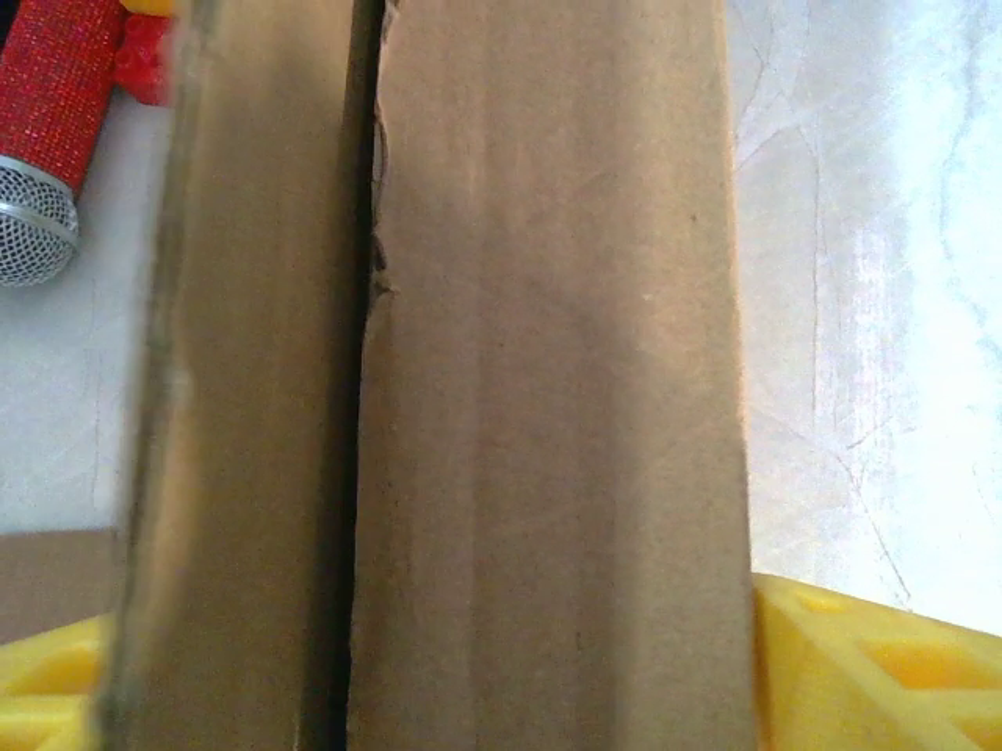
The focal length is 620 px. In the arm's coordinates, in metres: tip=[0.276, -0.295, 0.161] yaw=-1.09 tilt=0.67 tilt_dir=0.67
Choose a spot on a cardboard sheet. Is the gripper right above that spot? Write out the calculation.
Cardboard sheet: pixel (555, 585)
Going straight down, the gripper lands at: (497, 610)
Offset right in the image ≈ 0.010 m
Offset up in the image ≈ 0.006 m
Image right, in the arm's axes = (cos(yaw), sin(yaw)) = (cos(-1.09), sin(-1.09)) = (0.462, -0.887)
Image up, in the arm's axes = (-sin(yaw), cos(yaw)) = (0.887, 0.462)
Move = offset right · image right + offset up · image up = 0.010 · (0.462, -0.887) + 0.006 · (0.887, 0.462) = (0.010, -0.006) m
Target = tip + move = (0.276, -0.295) + (0.010, -0.006) = (0.286, -0.301) m
Distance to move = √(0.010² + (-0.006)²) = 0.012 m
Lined up (within 0.02 m)? 0.012 < 0.02, so yes
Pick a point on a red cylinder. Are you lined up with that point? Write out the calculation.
Red cylinder: pixel (57, 58)
Going straight down, the gripper lands at: (497, 610)
Offset right in the image ≈ -0.196 m
Offset up in the image ≈ 0.199 m
Image right, in the arm's axes = (cos(yaw), sin(yaw)) = (cos(-1.09), sin(-1.09)) = (0.462, -0.887)
Image up, in the arm's axes = (-sin(yaw), cos(yaw)) = (0.887, 0.462)
Move = offset right · image right + offset up · image up = -0.196 · (0.462, -0.887) + 0.199 · (0.887, 0.462) = (0.086, 0.266) m
Target = tip + move = (0.276, -0.295) + (0.086, 0.266) = (0.362, -0.029) m
Distance to move = √(0.086² + 0.266²) = 0.280 m
Lined up (within 0.02 m)? 0.280 ≥ 0.02, so no
